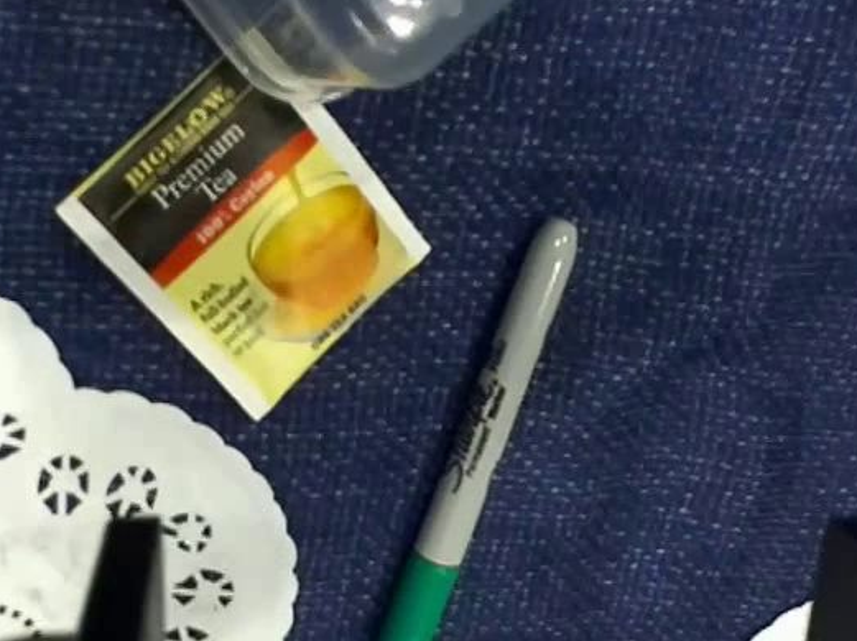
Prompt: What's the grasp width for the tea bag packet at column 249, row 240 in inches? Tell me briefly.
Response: Looks like 2.4 in.

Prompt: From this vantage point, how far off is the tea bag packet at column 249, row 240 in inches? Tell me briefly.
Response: That's 10.1 in.

